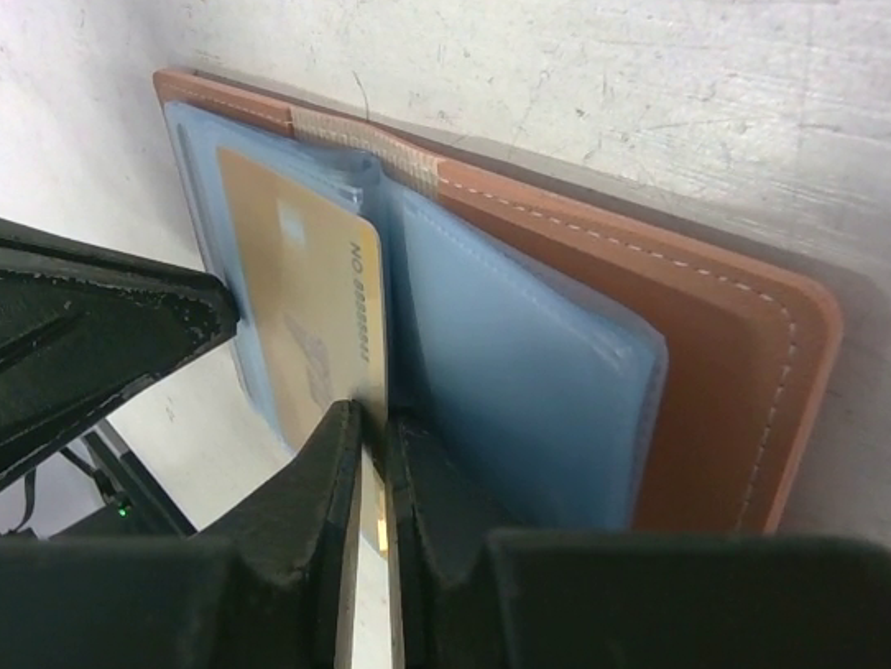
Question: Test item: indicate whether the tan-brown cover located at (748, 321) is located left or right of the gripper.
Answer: right

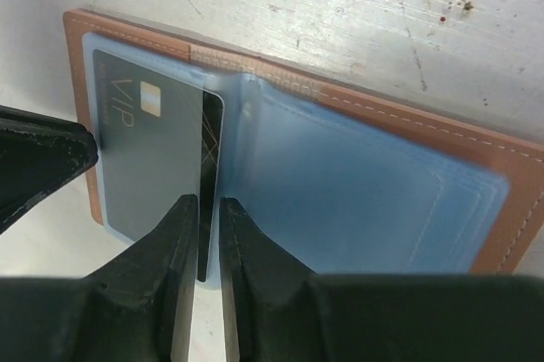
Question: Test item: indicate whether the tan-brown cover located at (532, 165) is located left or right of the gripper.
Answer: right

